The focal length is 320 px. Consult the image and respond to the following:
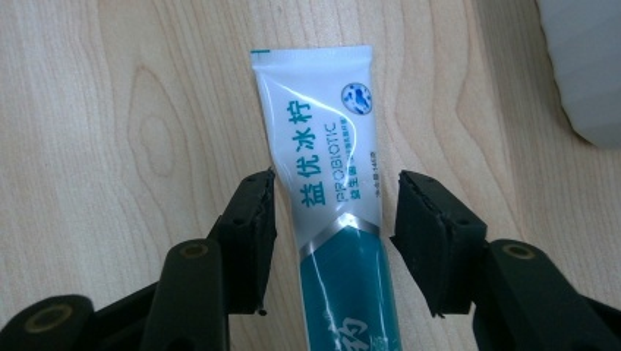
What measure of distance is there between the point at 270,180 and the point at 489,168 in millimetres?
88

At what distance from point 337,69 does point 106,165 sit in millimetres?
97

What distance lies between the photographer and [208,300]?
2.13 inches

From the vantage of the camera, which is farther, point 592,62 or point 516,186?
point 516,186

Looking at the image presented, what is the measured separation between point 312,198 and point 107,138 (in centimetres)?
8.4

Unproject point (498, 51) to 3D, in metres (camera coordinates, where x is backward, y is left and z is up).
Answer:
(-0.127, -0.076, 0.050)

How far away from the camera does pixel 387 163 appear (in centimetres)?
12.6

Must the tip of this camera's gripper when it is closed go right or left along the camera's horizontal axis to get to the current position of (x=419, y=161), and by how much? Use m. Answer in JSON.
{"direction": "right", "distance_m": 0.035}

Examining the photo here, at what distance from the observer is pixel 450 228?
0.070 meters

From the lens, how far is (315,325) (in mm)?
108

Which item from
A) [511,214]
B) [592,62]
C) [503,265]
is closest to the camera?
[503,265]

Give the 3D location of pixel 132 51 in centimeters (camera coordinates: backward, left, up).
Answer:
(-12.4, 7.0, 4.9)

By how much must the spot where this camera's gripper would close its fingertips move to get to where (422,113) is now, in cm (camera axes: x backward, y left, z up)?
(-1.4, -3.6, 3.1)

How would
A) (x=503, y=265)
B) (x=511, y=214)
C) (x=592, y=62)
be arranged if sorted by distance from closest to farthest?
(x=503, y=265)
(x=592, y=62)
(x=511, y=214)

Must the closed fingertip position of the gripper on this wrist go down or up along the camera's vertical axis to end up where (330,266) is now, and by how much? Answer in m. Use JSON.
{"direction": "down", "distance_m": 0.024}

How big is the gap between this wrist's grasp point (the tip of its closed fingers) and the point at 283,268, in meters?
0.038

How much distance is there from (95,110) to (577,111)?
18.4cm

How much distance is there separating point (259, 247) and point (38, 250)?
105mm

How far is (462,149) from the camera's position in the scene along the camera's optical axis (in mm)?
127

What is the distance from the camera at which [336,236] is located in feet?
0.350

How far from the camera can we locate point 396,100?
127 mm

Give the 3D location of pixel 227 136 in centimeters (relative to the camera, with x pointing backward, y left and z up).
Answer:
(-12.5, 3.2, 1.5)

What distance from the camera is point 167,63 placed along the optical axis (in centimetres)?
12.4

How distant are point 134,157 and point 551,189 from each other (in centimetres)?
16.7

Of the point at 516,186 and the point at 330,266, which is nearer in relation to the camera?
the point at 330,266

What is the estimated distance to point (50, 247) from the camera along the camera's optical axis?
12.3 cm

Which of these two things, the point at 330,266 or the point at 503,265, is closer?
the point at 503,265
